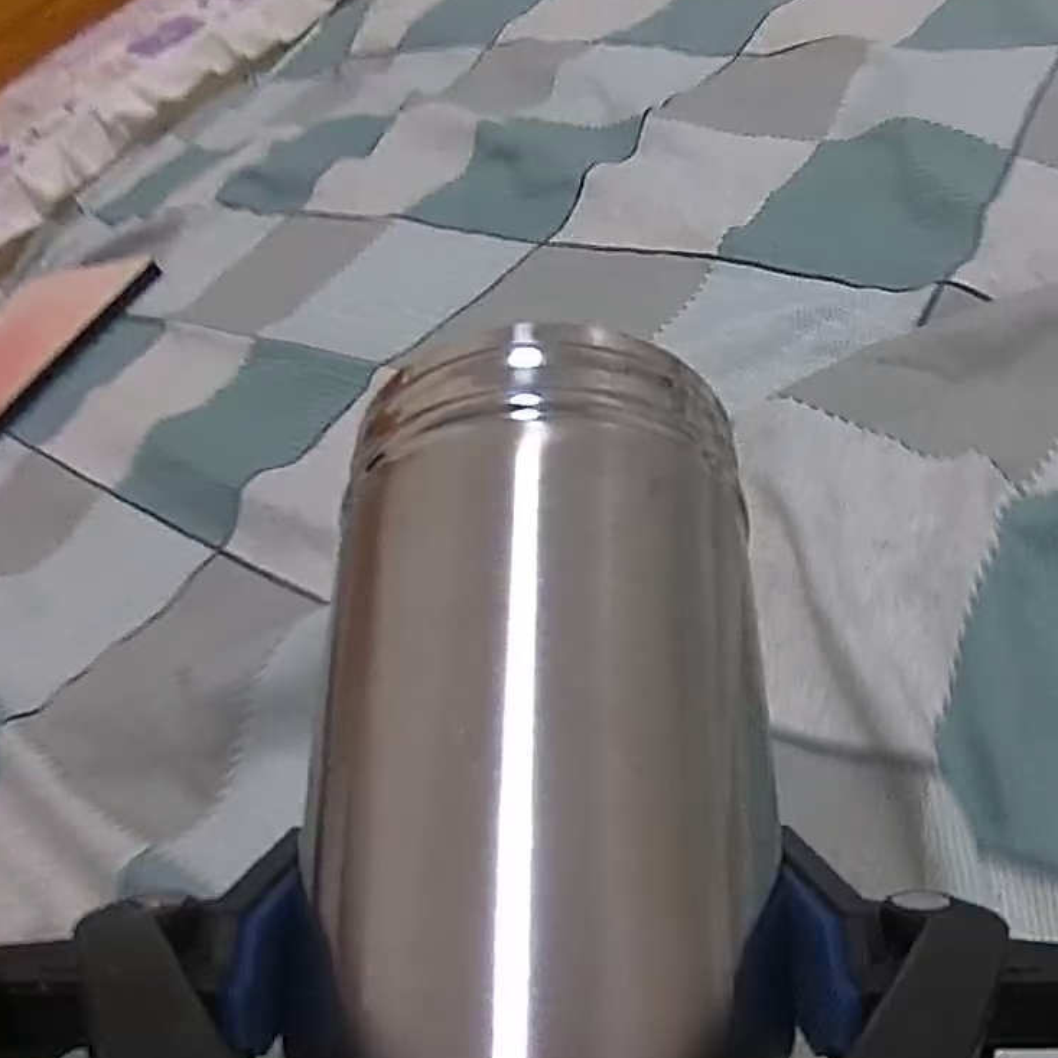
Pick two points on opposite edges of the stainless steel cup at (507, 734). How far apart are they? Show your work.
True size ≈ 5.1 cm
Edges: (316, 734), (767, 734)
Size in the image = 767 − 316 = 451 px
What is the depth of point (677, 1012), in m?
0.097
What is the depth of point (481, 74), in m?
0.629
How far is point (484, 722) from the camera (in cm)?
10.8
